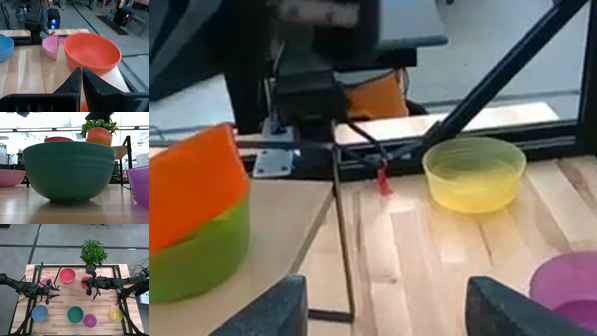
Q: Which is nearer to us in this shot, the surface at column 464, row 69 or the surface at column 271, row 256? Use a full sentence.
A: In the comparison between the surface at column 464, row 69 and the surface at column 271, row 256, the closer to the camera is the surface at column 271, row 256.
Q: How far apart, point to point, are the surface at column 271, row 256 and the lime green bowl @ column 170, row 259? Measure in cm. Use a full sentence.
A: From the surface at column 271, row 256 to the lime green bowl @ column 170, row 259 it is 6.9 cm.
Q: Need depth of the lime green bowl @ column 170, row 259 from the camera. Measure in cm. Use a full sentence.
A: The z-distance from the camera to the lime green bowl @ column 170, row 259 is 31.7 cm.
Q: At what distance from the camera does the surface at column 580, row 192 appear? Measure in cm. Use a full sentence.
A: Looking through the camera, the surface at column 580, row 192 is about 67.2 cm away.
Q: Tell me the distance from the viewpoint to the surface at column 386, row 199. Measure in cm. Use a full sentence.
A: The distance between the lens and the surface at column 386, row 199 is 69.0 cm.
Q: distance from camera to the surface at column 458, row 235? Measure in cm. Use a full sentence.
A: Measured from the camera, the surface at column 458, row 235 is 61.4 cm away.
